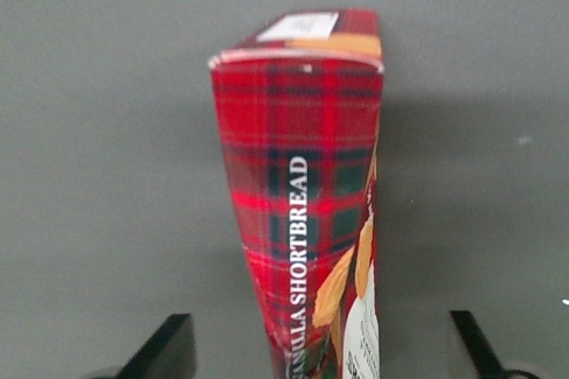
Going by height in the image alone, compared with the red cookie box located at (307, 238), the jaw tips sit lower.
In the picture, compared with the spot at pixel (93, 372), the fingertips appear higher.
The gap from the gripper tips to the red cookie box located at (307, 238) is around 46 mm.
